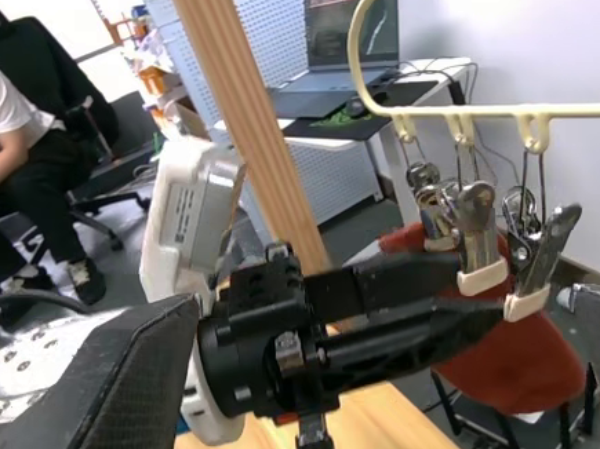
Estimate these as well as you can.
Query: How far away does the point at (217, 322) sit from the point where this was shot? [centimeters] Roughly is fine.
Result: 21cm
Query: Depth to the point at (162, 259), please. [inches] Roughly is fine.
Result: 8in
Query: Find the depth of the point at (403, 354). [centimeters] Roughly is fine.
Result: 19cm
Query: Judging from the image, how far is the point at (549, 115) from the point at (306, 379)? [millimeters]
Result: 123mm
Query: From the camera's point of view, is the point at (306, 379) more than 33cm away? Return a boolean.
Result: false
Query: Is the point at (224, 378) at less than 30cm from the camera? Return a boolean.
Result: true
